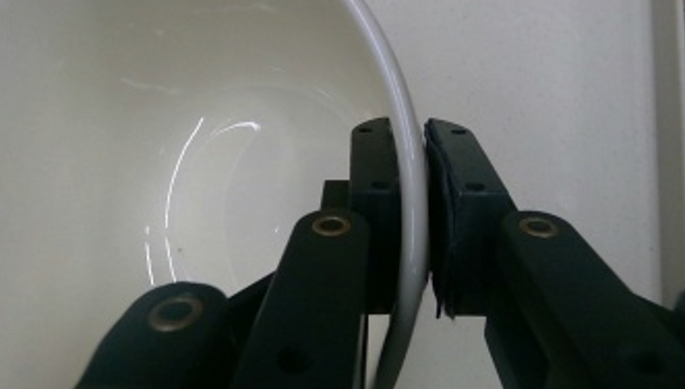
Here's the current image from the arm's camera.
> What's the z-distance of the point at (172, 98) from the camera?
5.7 in
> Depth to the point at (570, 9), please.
7.1 in
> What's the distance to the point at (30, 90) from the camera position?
5.1 in
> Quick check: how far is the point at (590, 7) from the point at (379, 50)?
5.9 in
